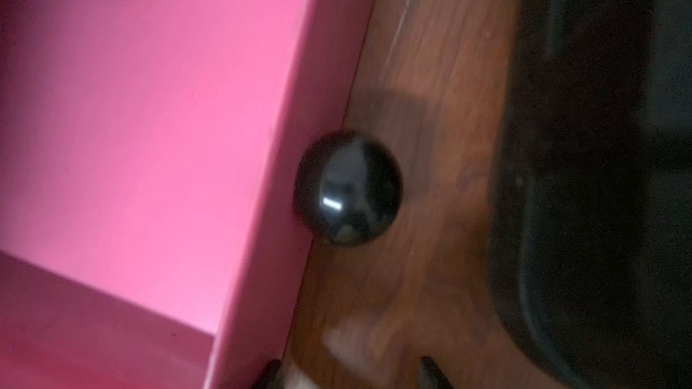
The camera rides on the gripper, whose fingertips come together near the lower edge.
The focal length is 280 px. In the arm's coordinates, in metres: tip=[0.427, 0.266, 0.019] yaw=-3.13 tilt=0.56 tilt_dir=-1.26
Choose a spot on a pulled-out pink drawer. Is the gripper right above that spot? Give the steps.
Pulled-out pink drawer: at (154, 86)
Going straight down, the gripper lands at: (357, 367)
Error right in the picture ≈ -0.085 m
Error up in the picture ≈ 0.101 m
Picture right, in the arm's axes = (cos(yaw), sin(yaw)) = (cos(-3.13), sin(-3.13)) = (-1.000, -0.012)
Picture up, in the arm's axes = (-sin(yaw), cos(yaw)) = (0.012, -1.000)
Move = error right × picture right + error up × picture up = -0.085 × (-1.000, -0.012) + 0.101 × (0.012, -1.000) = (0.086, -0.100) m
New position = tip + move = (0.427, 0.266) + (0.086, -0.100) = (0.513, 0.166) m
Length of the move = √(0.086² + (-0.100)²) = 0.132 m
Lined up (within 0.02 m)? 0.132 ≥ 0.02, so no
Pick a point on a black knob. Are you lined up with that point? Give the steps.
Black knob: at (348, 191)
Going straight down, the gripper lands at: (357, 367)
Error right in the picture ≈ 0.005 m (as if seen from straight overhead; perspective puts the point's pixel left of the landing spot)
Error up in the picture ≈ 0.053 m
Picture right, in the arm's axes = (cos(yaw), sin(yaw)) = (cos(-3.13), sin(-3.13)) = (-1.000, -0.012)
Picture up, in the arm's axes = (-sin(yaw), cos(yaw)) = (0.012, -1.000)
Move = error right × picture right + error up × picture up = 0.005 × (-1.000, -0.012) + 0.053 × (0.012, -1.000) = (-0.004, -0.053) m
New position = tip + move = (0.427, 0.266) + (-0.004, -0.053) = (0.423, 0.213) m
Length of the move = √((-0.004)² + (-0.053)²) = 0.053 m
Lined up (within 0.02 m)? 0.053 ≥ 0.02, so no
